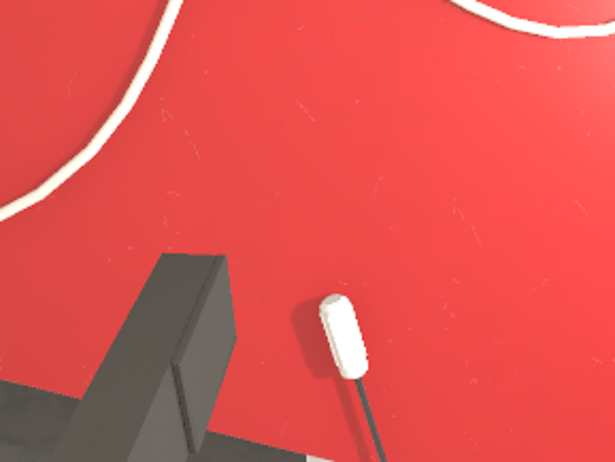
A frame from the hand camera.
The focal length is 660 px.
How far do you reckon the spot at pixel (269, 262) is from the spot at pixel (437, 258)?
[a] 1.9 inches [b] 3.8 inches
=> b
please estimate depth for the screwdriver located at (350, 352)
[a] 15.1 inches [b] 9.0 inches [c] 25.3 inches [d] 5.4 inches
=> a
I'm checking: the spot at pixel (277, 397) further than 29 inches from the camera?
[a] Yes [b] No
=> b
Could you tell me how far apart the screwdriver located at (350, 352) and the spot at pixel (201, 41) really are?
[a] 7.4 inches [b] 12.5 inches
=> a
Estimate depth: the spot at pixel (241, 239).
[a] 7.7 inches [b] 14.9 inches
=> b
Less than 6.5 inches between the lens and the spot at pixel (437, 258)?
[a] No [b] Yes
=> a
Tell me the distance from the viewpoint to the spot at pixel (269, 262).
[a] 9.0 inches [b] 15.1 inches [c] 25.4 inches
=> b
